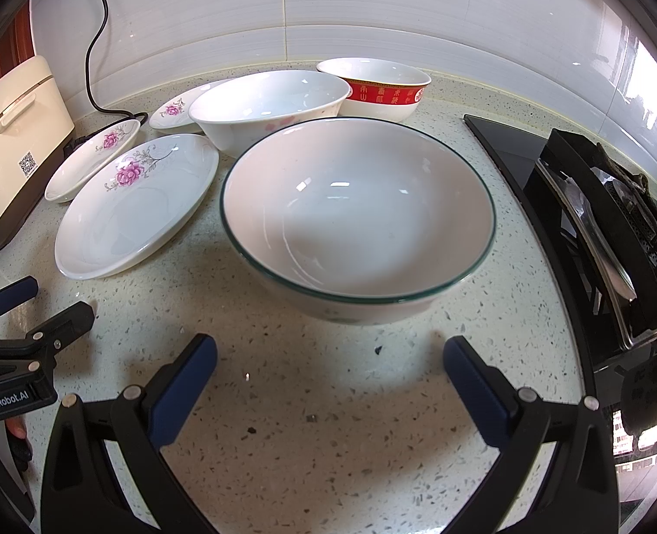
- I'd like the distance from the camera to pixel [124, 254].
- Somewhere near 13.8 cm.
- Which is nearest the camera out of pixel [153, 307] and pixel [468, 117]?
- I'd say pixel [153, 307].
- Which lies at a shorter distance from the camera: pixel [537, 244] or pixel [494, 297]?
- Pretty sure it's pixel [494, 297].
